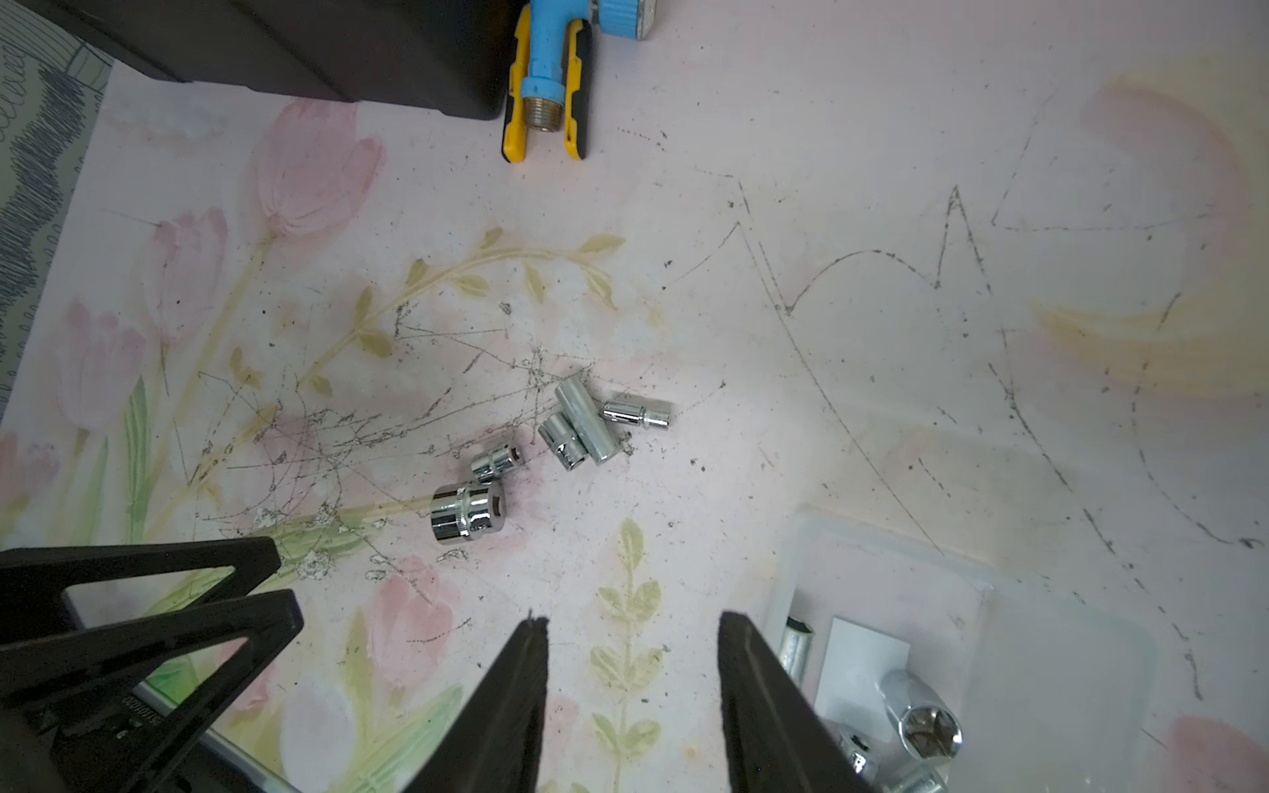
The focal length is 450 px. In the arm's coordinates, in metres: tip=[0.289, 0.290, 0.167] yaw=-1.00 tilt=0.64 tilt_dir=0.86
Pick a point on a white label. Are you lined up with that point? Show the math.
White label: pixel (863, 675)
Spot straight below the gripper: (689, 529)
Error right in the picture ≈ 0.084 m
Error up in the picture ≈ -0.061 m
Picture right, in the arm's axes = (cos(yaw), sin(yaw)) = (cos(-1.00), sin(-1.00)) = (0.540, -0.841)
Picture up, in the arm's axes = (-sin(yaw), cos(yaw)) = (0.841, 0.540)
Move = error right × picture right + error up × picture up = 0.084 × (0.540, -0.841) + (-0.061) × (0.841, 0.540) = (-0.006, -0.104) m
New position = tip + move = (0.289, 0.290) + (-0.006, -0.104) = (0.283, 0.186) m
Length of the move = √((-0.006)² + (-0.104)²) = 0.104 m
Lined up (within 0.02 m)? 0.104 ≥ 0.02, so no
